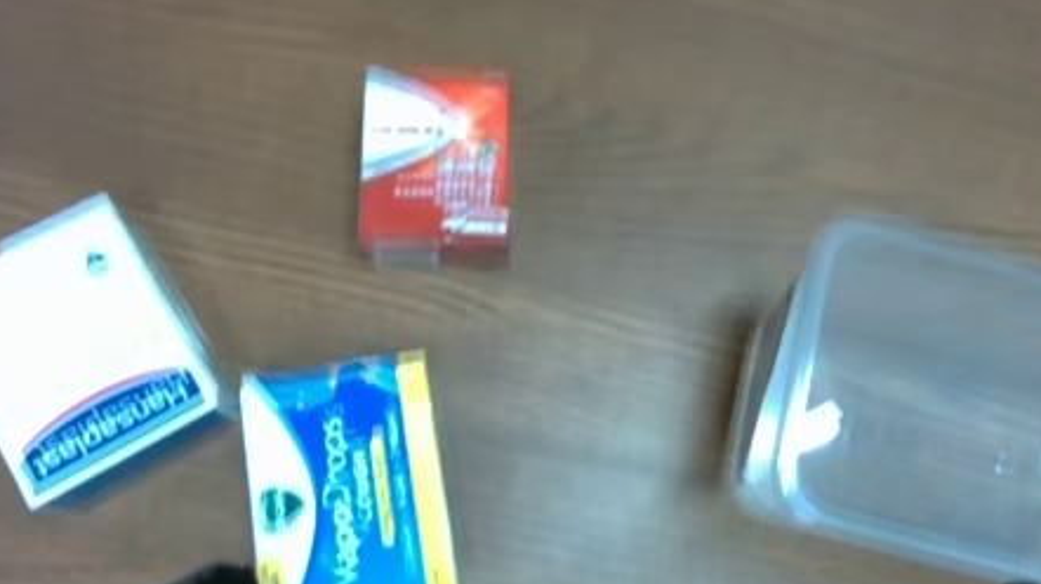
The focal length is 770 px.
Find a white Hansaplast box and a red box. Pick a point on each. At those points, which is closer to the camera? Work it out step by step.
White Hansaplast box: pixel (60, 314), depth: about 32.3 cm
Red box: pixel (436, 149), depth: about 37.5 cm
Compare the depths: 32.3 < 37.5
Answer: white Hansaplast box
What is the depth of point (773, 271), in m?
0.424
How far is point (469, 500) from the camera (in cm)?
36.5
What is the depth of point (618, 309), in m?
0.403
